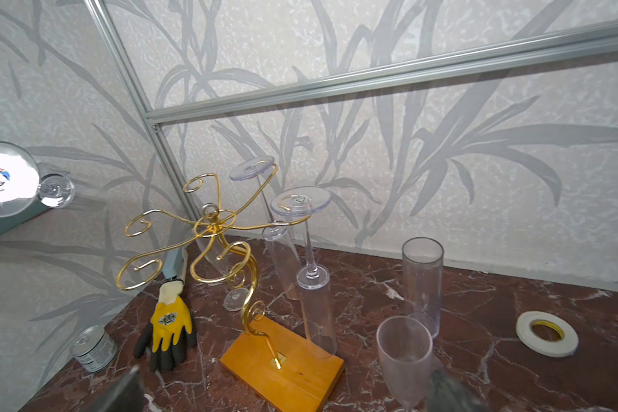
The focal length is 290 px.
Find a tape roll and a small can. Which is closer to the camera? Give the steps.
Tape roll: at (563, 347), depth ≈ 43.8 cm
Small can: at (95, 347), depth ≈ 63.7 cm
Compare the depths: 43.8 < 63.7
Closer: tape roll
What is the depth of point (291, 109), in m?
0.658
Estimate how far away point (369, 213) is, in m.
0.707
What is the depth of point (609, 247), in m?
0.503
